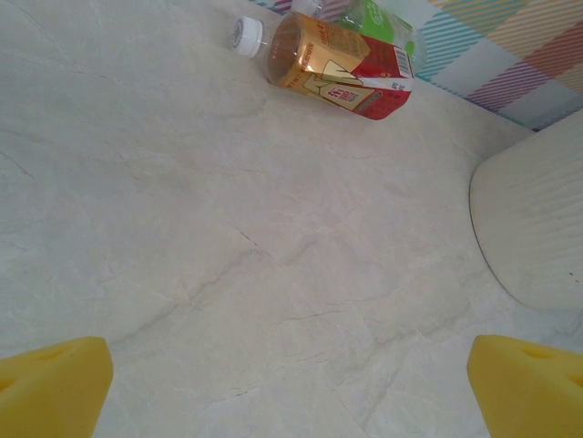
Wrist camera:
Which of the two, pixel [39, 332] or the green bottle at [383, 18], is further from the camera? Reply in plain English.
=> Probably the green bottle at [383, 18].
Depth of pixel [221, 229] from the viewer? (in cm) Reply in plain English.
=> 27.8 cm or so.
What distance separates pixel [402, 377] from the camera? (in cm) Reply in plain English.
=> 32.3 cm, roughly.
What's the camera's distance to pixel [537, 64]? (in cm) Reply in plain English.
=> It's about 51.0 cm away.
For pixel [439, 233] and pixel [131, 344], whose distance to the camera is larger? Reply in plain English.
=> pixel [439, 233]
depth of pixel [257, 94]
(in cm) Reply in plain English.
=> Roughly 33.7 cm.
